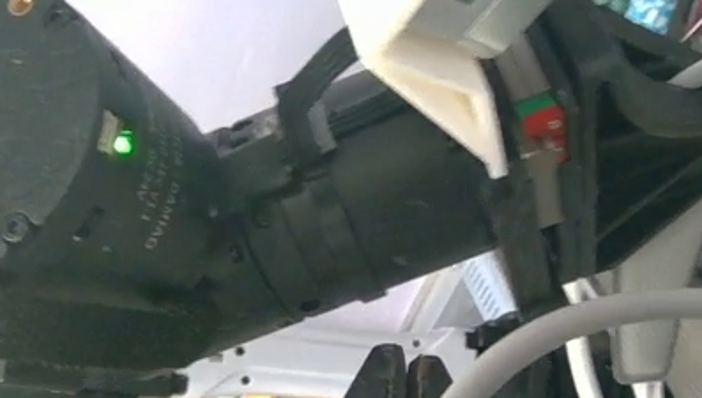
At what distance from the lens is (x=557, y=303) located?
210 mm

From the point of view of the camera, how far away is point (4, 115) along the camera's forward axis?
6.11 inches

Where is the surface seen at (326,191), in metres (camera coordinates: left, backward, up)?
(0.005, -0.184, 0.001)

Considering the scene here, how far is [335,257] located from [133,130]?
5.5cm

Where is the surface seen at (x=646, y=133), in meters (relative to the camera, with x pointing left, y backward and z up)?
(-0.072, -0.181, 0.016)

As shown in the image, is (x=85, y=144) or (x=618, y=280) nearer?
(x=85, y=144)

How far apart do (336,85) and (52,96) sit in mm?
69

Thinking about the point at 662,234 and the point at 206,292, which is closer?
the point at 206,292

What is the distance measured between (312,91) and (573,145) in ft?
0.218

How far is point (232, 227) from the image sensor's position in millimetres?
190

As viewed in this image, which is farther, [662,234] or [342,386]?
[342,386]

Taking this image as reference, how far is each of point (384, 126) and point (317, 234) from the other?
0.030 metres

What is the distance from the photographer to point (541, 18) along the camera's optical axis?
0.159 meters

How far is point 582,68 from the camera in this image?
0.496 feet

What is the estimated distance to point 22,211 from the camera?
15.0 cm

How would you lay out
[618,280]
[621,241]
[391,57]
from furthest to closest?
[618,280]
[621,241]
[391,57]

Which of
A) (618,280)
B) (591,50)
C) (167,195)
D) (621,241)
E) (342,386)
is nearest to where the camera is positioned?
(591,50)

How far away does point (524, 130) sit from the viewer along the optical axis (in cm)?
15.1

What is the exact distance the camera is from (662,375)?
0.247 metres

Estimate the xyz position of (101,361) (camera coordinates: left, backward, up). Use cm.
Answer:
(6.1, -19.1, -4.0)

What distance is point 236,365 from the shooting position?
47.9cm

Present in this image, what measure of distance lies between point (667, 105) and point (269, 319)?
11.2cm

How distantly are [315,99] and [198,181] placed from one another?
3.5 centimetres
